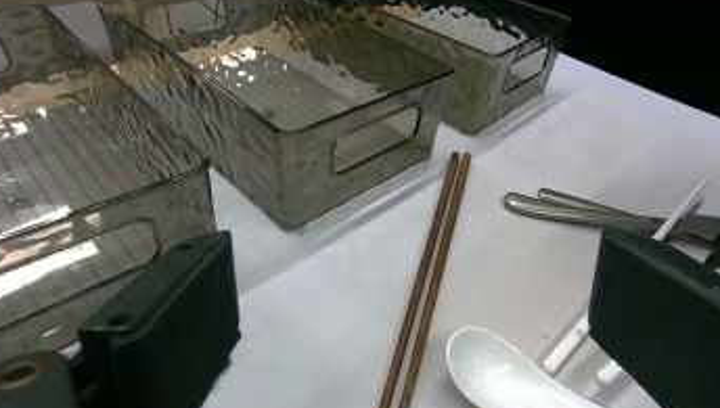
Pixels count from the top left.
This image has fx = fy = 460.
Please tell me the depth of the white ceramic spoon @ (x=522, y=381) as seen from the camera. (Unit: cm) 21.8 centimetres
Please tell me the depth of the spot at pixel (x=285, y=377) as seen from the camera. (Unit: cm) 22.4 centimetres
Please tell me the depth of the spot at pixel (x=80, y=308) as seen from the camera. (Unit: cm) 21.6 centimetres
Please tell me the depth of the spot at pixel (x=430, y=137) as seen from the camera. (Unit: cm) 35.9 centimetres
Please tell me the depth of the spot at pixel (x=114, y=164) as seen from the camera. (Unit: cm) 33.5 centimetres
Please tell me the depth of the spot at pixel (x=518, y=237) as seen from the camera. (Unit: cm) 31.4 centimetres
